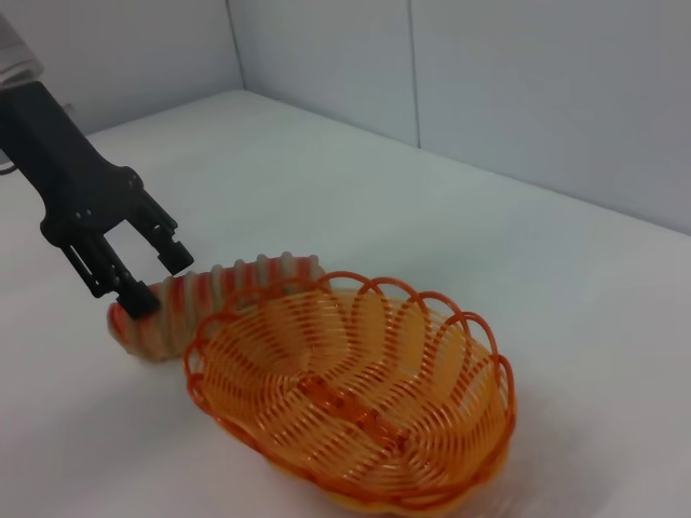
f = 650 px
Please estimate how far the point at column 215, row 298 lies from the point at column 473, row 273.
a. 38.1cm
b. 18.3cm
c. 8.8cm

b

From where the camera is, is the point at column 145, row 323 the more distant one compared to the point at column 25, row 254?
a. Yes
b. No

b

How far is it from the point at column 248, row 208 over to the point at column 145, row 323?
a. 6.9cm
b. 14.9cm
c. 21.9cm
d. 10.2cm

c

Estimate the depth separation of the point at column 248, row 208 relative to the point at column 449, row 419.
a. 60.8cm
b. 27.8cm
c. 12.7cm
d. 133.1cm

b

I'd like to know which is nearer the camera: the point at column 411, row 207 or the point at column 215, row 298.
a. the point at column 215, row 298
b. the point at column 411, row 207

a

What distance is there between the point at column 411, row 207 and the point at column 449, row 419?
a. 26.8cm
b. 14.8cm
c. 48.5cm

a

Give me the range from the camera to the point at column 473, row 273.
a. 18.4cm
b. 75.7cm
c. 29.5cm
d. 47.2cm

d

